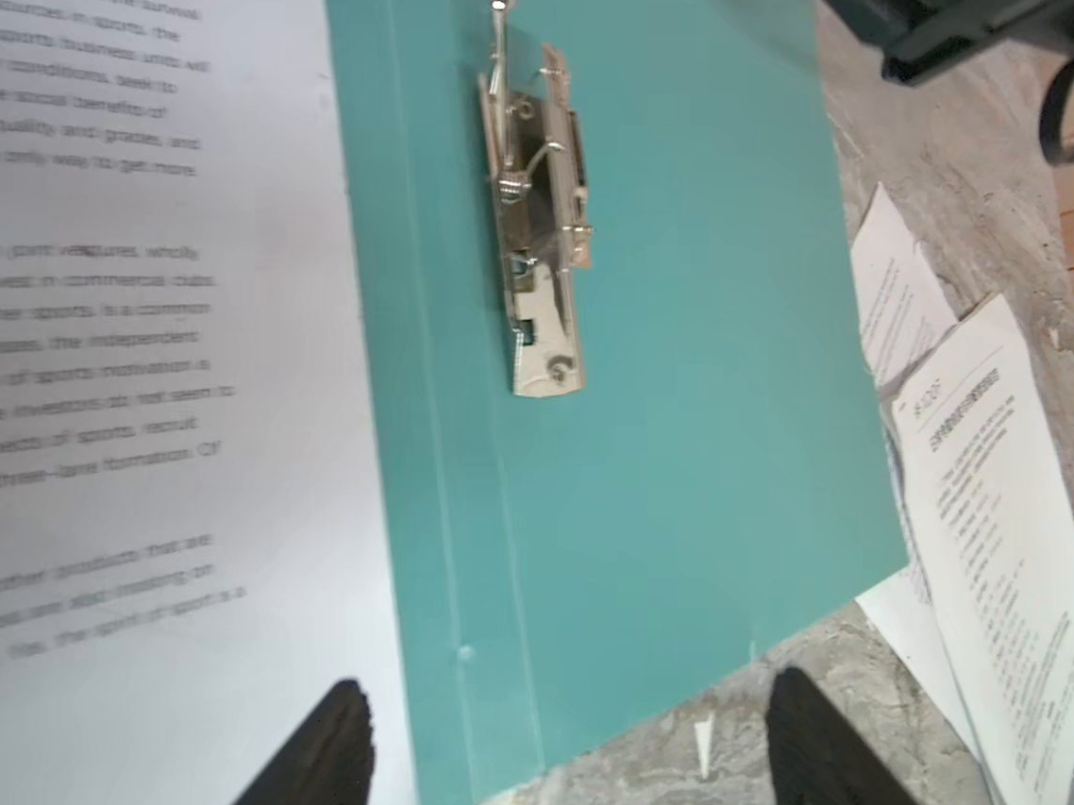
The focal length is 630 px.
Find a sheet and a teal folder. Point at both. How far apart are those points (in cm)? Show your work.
Sheet: at (993, 527), depth ≈ 41.7 cm
Teal folder: at (628, 530), depth ≈ 22.4 cm
Gap across the image ≈ 26.4 cm
Depth gap = 41.7 − 22.4 = 19.3 cm
Straight-line distance = √(gap across the image² + depth gap²) = √(26.4² + 19.3²) = 32.7 cm
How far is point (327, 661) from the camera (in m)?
0.160
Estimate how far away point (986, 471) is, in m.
0.421
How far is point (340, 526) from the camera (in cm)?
16.6
